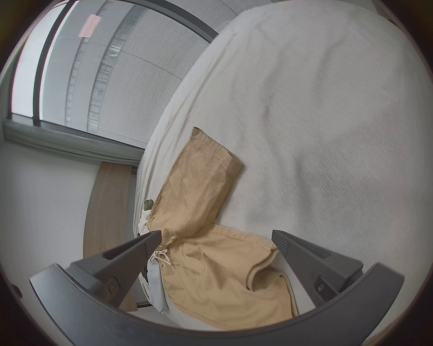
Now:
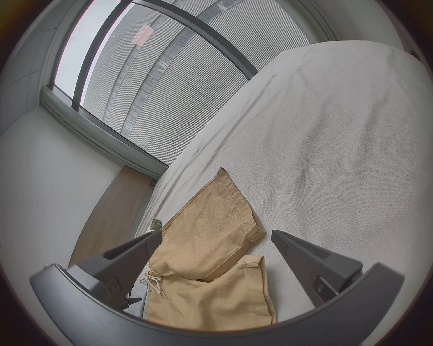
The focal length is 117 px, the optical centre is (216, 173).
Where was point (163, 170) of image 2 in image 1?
[140, 154]
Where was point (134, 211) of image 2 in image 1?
[125, 203]
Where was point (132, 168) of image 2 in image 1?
[109, 162]
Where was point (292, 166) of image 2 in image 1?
[256, 105]
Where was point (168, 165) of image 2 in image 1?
[143, 148]
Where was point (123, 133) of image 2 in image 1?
[89, 131]
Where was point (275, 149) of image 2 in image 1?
[240, 96]
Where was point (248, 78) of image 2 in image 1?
[209, 42]
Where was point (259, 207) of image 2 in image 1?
[233, 147]
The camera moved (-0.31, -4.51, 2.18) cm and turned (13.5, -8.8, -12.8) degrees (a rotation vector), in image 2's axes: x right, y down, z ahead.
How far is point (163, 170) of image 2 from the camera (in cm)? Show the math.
In image 1: (140, 154)
Lens distortion: too large to triangulate
Depth ~ 135.3 cm
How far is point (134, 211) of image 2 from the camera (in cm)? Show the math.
In image 1: (125, 203)
Lens distortion: too large to triangulate
Depth ~ 100.9 cm
